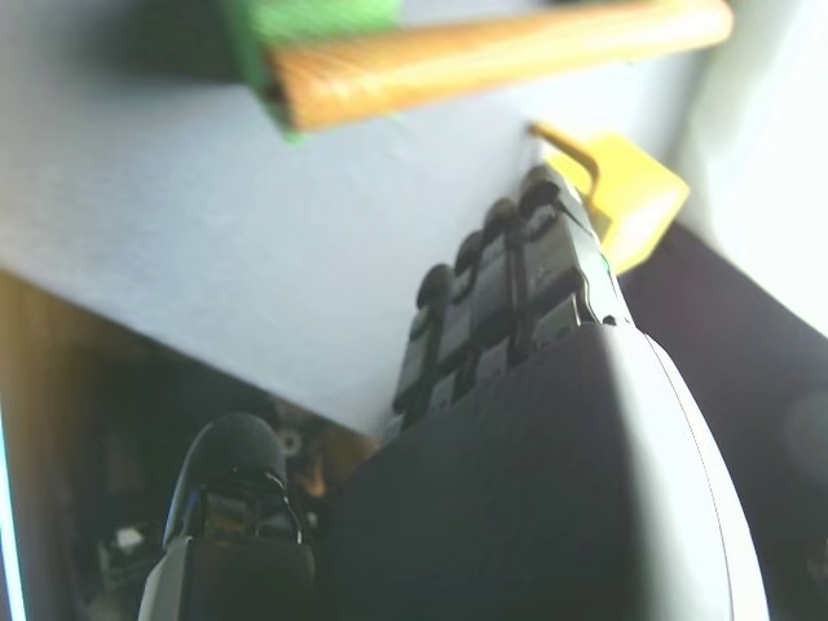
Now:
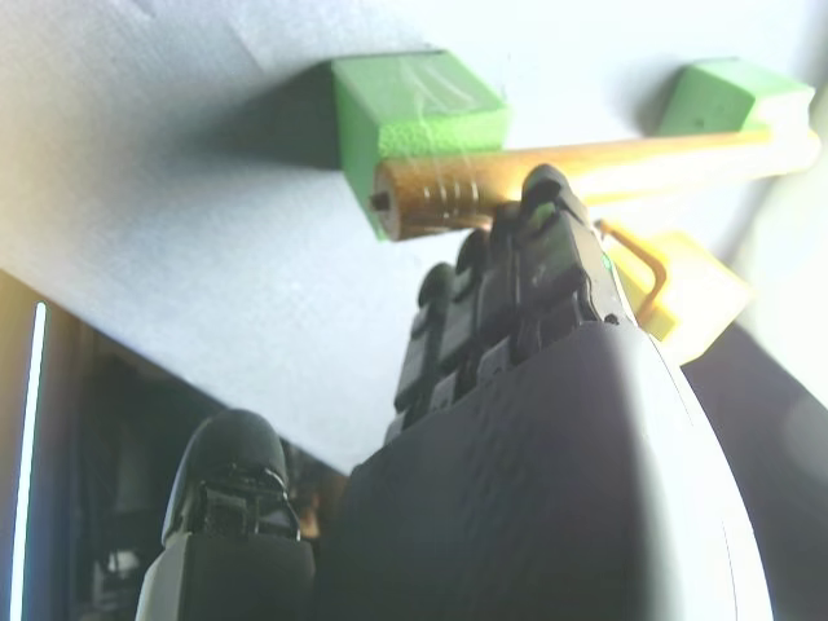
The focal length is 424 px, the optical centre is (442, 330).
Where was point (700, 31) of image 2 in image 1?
out of view
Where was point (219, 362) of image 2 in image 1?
[165, 308]
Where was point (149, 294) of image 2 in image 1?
[75, 238]
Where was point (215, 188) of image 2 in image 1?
[117, 114]
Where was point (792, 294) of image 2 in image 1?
[730, 185]
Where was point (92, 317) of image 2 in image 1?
[21, 269]
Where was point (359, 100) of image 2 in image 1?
out of view
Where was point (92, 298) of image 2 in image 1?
[16, 247]
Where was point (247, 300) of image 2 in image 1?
[179, 237]
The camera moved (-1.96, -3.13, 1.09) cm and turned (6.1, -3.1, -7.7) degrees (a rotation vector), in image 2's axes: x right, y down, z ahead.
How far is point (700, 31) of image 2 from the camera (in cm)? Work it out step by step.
In image 1: out of view, so can't triangulate
Estimated depth ≈ 27.3 cm
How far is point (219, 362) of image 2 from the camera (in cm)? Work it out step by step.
In image 1: (165, 308)
Lens distortion: small
Corrected for the turn = (165, 308) rotated by (-6.1, 3.1, 7.7) degrees = (200, 319)
Shift in y = 319 − 362 = -43 px
Pixels from centre = 319 − 330 = -11 px
Depth = (focal length × move down − pixels from centre × move ahead) ÷ shift = (424 × (-3.13) − (-11) × 1.09) ÷ (-43) = (-1327.12 − (-11.99)) ÷ (-43) = -1315.13 ÷ (-43) = 30.6 cm
